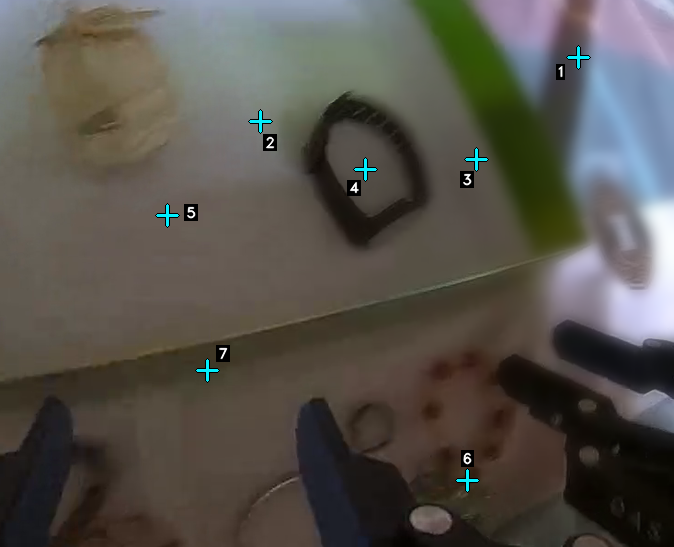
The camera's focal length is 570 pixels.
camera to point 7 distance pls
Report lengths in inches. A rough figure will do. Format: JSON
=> {"value_in": 8}
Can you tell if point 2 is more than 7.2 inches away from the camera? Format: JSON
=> {"value": true}
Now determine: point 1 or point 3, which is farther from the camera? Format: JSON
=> {"value": "point 1"}
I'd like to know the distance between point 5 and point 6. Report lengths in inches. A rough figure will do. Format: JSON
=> {"value_in": 7}
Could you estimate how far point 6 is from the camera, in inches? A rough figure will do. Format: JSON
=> {"value_in": 10}
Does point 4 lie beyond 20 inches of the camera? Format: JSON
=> {"value": false}
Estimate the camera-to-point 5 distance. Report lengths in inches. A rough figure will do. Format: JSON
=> {"value_in": 9}
